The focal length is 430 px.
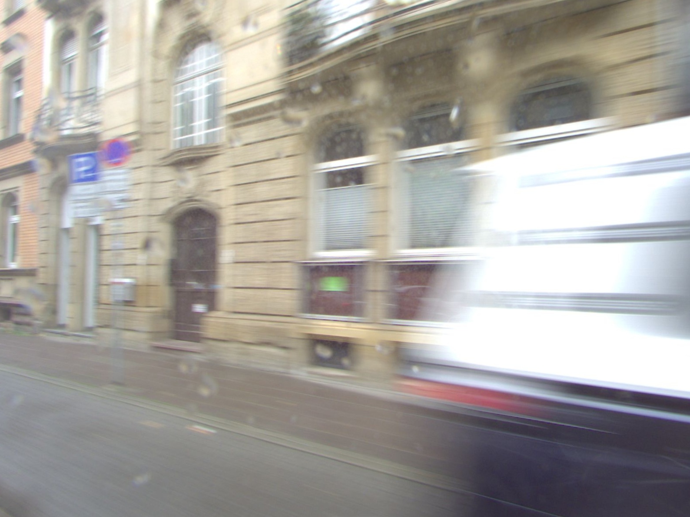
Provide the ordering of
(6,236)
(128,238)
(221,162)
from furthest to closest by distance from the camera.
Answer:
1. (6,236)
2. (128,238)
3. (221,162)

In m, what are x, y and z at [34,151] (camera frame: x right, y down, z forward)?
(-7.76, -2.57, 10.91)

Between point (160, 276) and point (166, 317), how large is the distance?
792mm

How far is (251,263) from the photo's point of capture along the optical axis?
6.94 metres

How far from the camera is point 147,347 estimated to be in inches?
321

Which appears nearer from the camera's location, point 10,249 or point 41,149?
point 41,149

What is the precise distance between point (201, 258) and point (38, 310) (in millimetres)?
4240

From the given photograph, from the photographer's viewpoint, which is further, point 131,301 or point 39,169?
point 39,169

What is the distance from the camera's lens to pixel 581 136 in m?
1.02

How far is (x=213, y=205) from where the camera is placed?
7.81 meters

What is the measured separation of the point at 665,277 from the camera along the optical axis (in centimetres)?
115

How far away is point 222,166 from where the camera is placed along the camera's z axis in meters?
7.64

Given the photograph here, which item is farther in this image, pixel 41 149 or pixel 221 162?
pixel 41 149

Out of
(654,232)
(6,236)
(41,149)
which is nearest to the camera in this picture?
(654,232)

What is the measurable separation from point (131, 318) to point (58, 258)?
387cm

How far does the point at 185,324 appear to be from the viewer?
27.5 ft

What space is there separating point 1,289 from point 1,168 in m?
3.32

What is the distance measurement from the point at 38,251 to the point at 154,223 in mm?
4700

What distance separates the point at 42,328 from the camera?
34.3 ft

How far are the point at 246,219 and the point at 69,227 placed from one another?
667 cm

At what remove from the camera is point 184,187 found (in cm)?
815

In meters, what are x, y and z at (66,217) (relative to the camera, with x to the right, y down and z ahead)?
(-6.89, -0.98, 10.73)

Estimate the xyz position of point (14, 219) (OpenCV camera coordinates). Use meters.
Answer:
(-9.45, -1.06, 12.47)
